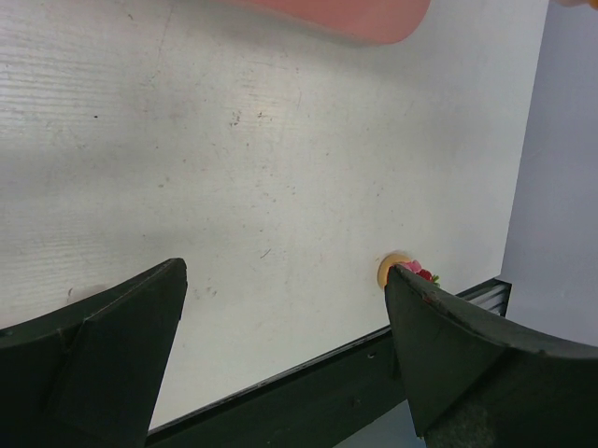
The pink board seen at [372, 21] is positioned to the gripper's right.
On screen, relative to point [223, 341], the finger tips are higher.
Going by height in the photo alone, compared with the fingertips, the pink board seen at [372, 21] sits higher.
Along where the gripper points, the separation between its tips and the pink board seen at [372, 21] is 29 centimetres.
